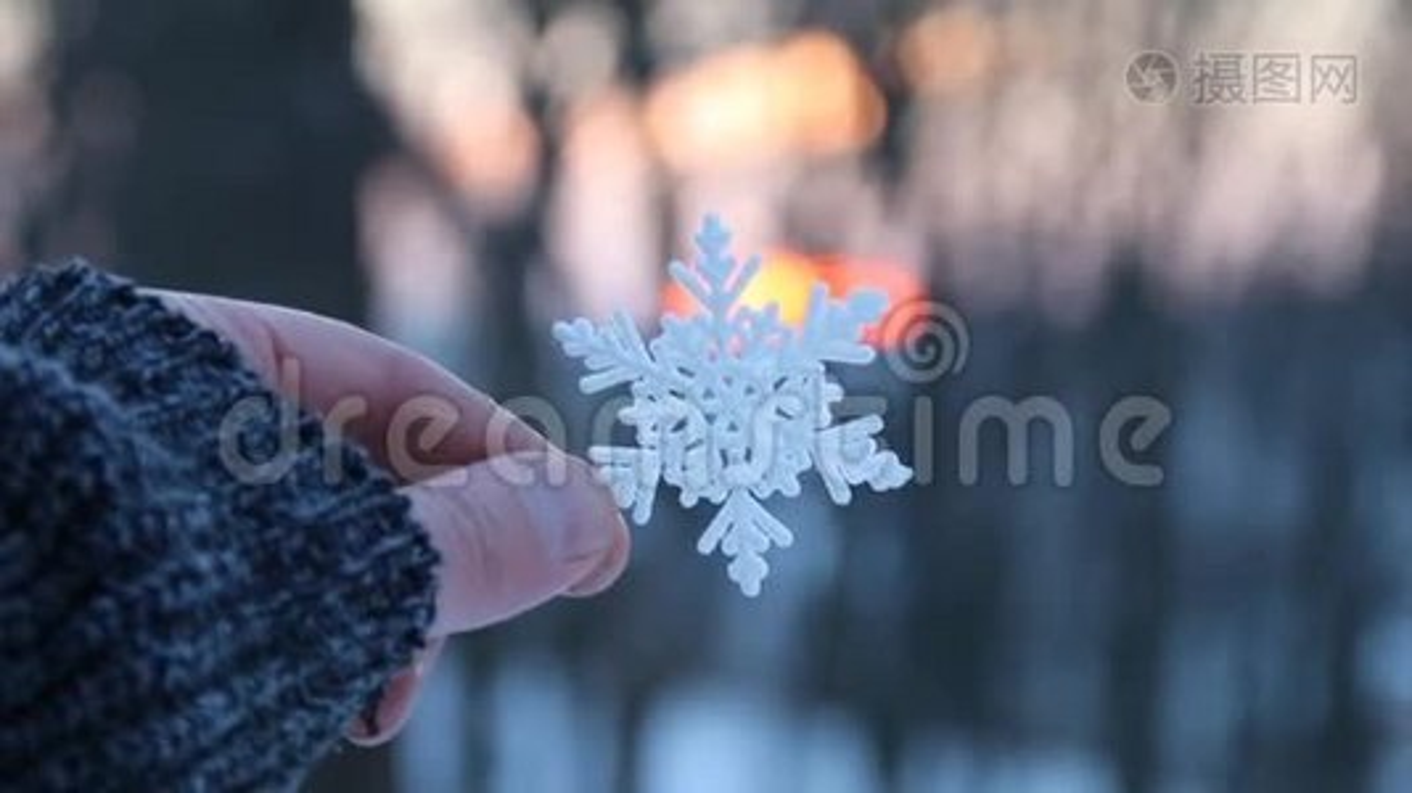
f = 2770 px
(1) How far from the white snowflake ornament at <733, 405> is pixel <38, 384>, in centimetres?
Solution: Straight line: 12.5 centimetres.
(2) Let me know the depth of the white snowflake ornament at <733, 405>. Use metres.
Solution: Approximately 0.394 metres.
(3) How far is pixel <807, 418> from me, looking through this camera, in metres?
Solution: Pixel <807, 418> sits about 0.396 metres away.
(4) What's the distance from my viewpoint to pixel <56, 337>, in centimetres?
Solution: That's 32.2 centimetres.
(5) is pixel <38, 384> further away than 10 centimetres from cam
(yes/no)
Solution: Yes
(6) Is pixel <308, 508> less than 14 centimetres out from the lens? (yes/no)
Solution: No
